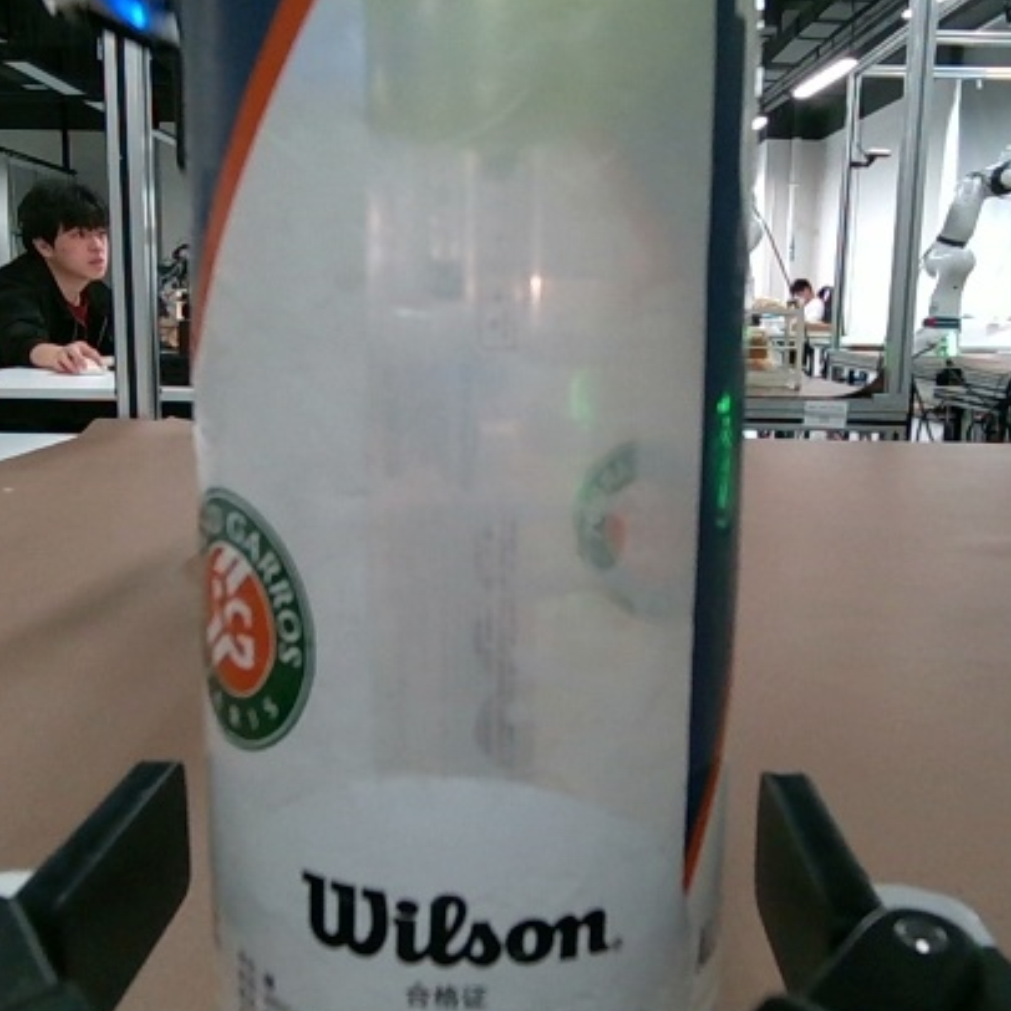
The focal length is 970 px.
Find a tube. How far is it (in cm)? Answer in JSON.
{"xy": [476, 474], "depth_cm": 9.9}
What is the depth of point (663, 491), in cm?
10.5
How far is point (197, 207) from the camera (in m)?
0.108
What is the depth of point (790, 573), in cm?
58.2
